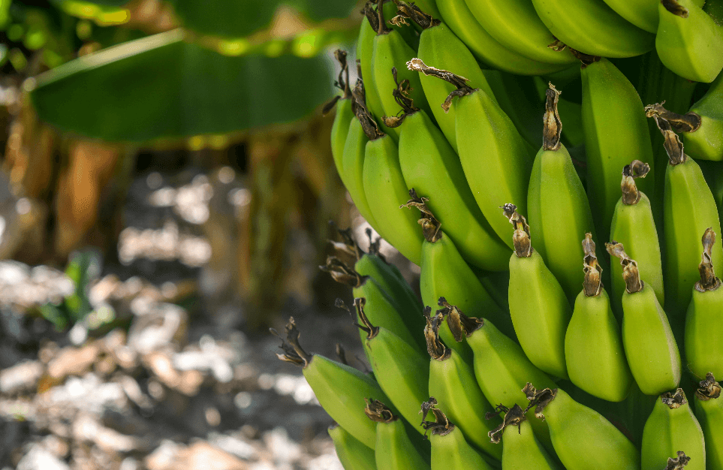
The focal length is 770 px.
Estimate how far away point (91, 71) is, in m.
1.778
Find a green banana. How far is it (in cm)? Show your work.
Pixel: (557, 205)
Edges: (549, 85), (569, 298)
Size in the image = sqrt((569 - 549)^2 + (298 - 85)^2) = 214 px
Physical size ≈ 11.6 cm
Depth = focal length * physical size / size in the image = 770 * 11.6 / 214 = 41.7 cm
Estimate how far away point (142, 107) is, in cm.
175.7
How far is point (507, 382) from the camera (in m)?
0.437
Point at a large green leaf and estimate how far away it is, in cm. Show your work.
Pixel: (176, 91)
Edges: (30, 95), (329, 84)
Size in the image = sqrt((329 - 30)^2 + (95 - 84)^2) = 299 px
Physical size ≈ 69.1 cm
Depth = focal length * physical size / size in the image = 770 * 69.1 / 299 = 177.9 cm
